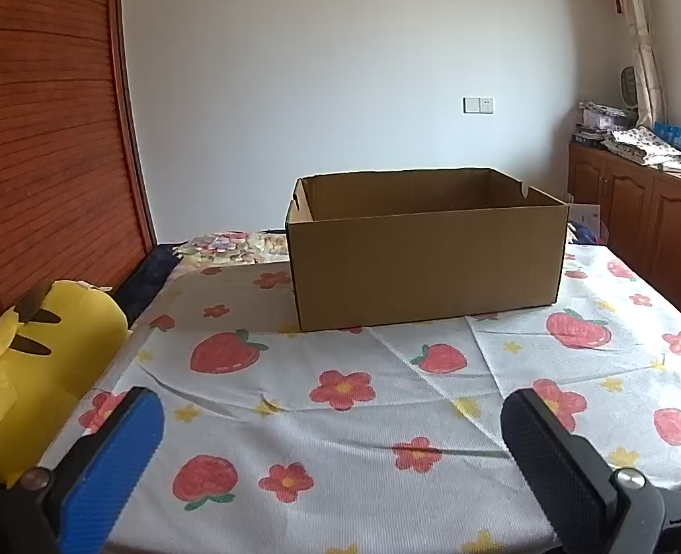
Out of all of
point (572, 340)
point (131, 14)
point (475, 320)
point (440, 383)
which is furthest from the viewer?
point (131, 14)

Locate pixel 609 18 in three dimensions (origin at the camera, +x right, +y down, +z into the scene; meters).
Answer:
(1.607, -1.519, 1.642)

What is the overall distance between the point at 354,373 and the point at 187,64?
2074 millimetres

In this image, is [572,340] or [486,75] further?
[486,75]

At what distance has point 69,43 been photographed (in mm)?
723

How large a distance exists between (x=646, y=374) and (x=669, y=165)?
1587 millimetres

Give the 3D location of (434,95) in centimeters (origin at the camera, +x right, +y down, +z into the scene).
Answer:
(48.9, -94.0, 192.9)

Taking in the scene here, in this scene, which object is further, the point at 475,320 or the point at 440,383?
the point at 475,320

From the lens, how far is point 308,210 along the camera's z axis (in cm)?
56.9

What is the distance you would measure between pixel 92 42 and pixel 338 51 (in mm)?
1303

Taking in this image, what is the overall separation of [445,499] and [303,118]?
6.628 feet

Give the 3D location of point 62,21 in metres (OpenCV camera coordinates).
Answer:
(-0.685, -0.630, 0.677)

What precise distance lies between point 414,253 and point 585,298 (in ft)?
0.80

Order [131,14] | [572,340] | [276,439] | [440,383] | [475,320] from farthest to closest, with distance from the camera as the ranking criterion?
[131,14], [475,320], [572,340], [440,383], [276,439]

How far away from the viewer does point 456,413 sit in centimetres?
30.1

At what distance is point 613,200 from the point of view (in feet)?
5.47

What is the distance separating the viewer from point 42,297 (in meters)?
0.56

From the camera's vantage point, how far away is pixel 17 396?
436 mm

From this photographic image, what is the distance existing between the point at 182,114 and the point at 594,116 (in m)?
2.21

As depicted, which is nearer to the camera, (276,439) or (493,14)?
(276,439)

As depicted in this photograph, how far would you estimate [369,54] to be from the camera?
1.84m

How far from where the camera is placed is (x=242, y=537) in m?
0.21

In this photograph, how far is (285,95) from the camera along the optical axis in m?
1.93
